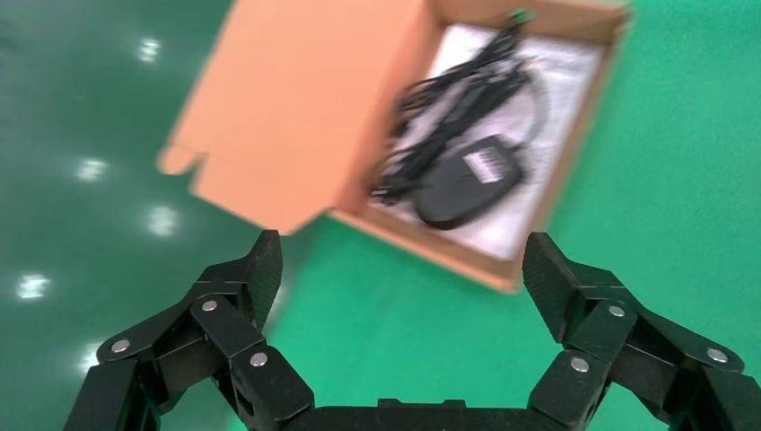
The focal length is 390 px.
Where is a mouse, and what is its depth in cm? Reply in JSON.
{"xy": [471, 184], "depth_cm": 34.6}
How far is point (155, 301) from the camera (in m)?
0.513
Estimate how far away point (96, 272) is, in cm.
57.6
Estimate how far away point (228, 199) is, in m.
0.406
